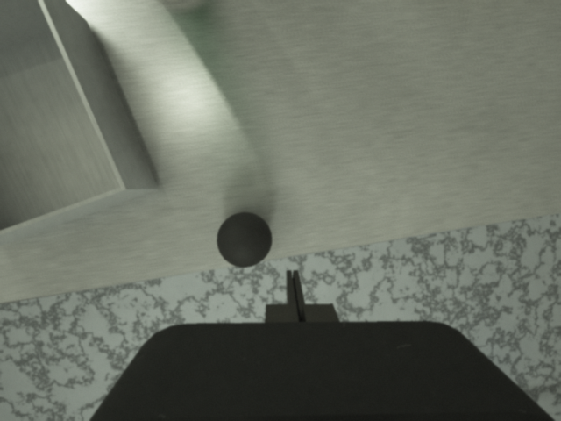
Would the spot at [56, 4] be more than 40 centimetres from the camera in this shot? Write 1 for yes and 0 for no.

0

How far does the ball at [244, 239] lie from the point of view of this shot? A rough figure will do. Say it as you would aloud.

twenty-four centimetres

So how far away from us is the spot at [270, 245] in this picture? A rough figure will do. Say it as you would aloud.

twenty-six centimetres

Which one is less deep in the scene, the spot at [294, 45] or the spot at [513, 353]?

the spot at [294, 45]

